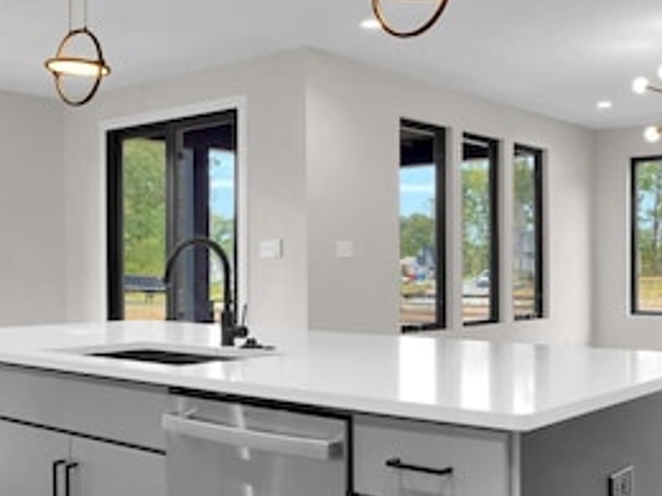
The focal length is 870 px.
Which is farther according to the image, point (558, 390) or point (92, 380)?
point (92, 380)

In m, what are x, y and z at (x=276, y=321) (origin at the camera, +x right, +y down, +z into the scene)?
(-0.36, 0.52, 6.13)

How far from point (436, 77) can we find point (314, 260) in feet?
6.45

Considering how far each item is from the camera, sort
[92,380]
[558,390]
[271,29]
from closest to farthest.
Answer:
[558,390], [92,380], [271,29]

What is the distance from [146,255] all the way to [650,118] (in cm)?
502

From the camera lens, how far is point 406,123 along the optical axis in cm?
705

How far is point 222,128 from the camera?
7.36 metres

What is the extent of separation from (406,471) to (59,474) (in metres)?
1.28

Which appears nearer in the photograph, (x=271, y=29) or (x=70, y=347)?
(x=70, y=347)

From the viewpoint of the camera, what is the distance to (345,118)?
6.30m

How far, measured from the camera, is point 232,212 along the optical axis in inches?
265

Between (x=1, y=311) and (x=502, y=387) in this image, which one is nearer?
(x=502, y=387)

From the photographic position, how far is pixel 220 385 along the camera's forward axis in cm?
200

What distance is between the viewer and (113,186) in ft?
25.3

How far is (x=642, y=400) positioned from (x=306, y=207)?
4.11 metres

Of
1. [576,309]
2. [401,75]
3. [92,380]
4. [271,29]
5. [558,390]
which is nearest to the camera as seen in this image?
[558,390]

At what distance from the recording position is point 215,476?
2.07 metres

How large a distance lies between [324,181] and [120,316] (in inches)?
103

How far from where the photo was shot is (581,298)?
29.8 ft

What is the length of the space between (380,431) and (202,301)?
5.95 meters

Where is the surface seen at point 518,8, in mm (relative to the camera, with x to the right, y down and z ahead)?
(1116, -1408, 5090)

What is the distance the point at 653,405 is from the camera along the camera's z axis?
2.02 meters

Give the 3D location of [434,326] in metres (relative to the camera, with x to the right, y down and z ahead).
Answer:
(0.88, 0.67, 7.25)
